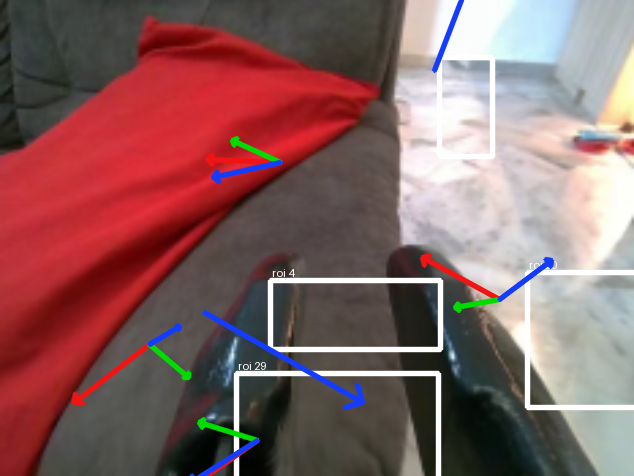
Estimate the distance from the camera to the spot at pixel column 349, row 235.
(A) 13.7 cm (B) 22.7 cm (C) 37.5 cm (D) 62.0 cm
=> C
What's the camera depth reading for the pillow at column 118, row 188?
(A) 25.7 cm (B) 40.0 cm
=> B
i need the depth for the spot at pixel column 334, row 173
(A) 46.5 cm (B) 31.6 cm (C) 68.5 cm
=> A
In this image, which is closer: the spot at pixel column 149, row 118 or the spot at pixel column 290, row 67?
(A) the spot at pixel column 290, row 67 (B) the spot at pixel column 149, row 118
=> B
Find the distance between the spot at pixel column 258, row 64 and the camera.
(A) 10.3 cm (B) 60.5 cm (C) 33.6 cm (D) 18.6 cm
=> B
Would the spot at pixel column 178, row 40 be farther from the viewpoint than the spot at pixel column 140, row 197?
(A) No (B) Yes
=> B
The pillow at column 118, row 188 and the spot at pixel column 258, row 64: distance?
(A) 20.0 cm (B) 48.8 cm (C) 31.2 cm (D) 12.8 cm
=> C
